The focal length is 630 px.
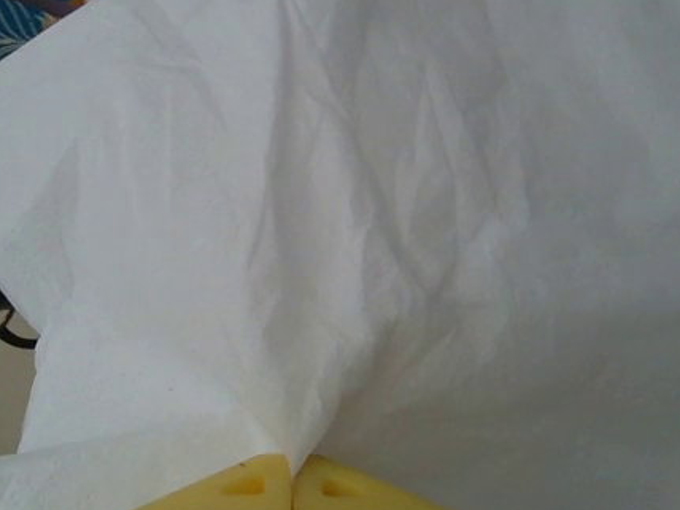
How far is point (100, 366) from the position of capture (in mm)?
118

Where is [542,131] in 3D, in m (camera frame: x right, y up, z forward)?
(0.042, 0.026, 0.135)

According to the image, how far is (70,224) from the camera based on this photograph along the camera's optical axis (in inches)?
5.00

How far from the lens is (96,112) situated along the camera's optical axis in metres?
0.13

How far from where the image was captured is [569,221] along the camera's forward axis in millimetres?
133

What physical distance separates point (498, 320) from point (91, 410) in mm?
79

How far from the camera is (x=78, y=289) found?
126 mm

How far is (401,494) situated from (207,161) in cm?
6.7

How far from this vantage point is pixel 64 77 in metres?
0.13

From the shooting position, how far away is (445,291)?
0.374 ft

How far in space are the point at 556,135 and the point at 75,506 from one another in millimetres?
118

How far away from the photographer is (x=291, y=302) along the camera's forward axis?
103 millimetres

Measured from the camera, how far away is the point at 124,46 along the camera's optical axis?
128 mm

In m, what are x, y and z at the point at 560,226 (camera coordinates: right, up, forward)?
(0.045, 0.006, 0.131)

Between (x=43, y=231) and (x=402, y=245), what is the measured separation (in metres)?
0.08

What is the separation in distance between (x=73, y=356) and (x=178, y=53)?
2.56 inches

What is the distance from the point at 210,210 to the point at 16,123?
6.1 centimetres

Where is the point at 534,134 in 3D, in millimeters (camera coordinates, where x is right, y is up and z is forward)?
(40, 25, 134)
